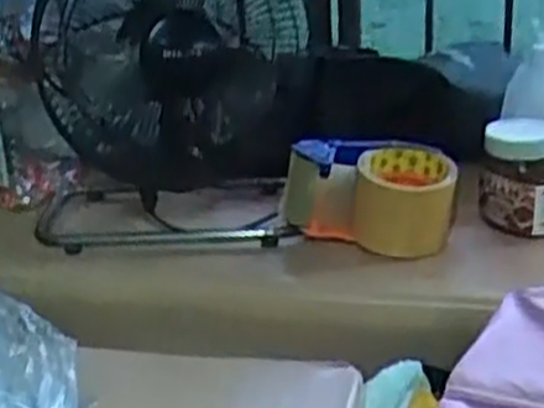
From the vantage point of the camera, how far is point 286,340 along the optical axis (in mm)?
891

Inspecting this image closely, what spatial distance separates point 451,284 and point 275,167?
0.329 metres

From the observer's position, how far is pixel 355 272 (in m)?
0.892

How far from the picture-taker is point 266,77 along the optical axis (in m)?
1.030

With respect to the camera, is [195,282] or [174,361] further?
[195,282]

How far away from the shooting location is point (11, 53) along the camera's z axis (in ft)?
3.242

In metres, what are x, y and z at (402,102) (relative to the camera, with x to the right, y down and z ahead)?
(0.145, -0.115, 1.070)

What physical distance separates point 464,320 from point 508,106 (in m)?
0.264

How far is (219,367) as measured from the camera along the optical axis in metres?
0.709

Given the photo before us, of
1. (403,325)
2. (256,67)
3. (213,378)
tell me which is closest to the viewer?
(213,378)

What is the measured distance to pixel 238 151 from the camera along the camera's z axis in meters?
1.088

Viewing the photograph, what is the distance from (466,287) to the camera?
2.836ft

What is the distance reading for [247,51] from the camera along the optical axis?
1013 mm

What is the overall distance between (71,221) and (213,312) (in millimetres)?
213

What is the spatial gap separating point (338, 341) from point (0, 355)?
1.182 ft

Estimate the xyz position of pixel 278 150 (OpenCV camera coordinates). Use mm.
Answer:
(7, -63, 1089)

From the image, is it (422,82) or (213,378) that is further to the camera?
(422,82)

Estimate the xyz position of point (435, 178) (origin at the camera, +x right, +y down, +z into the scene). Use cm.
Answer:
(15.8, -2.5, 93.4)

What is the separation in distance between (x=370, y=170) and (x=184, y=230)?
0.202 metres

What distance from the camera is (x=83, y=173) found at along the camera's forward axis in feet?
3.620

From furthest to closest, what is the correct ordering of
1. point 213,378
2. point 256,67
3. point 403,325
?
1. point 256,67
2. point 403,325
3. point 213,378

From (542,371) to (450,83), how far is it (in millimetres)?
484

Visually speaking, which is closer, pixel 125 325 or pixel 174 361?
pixel 174 361
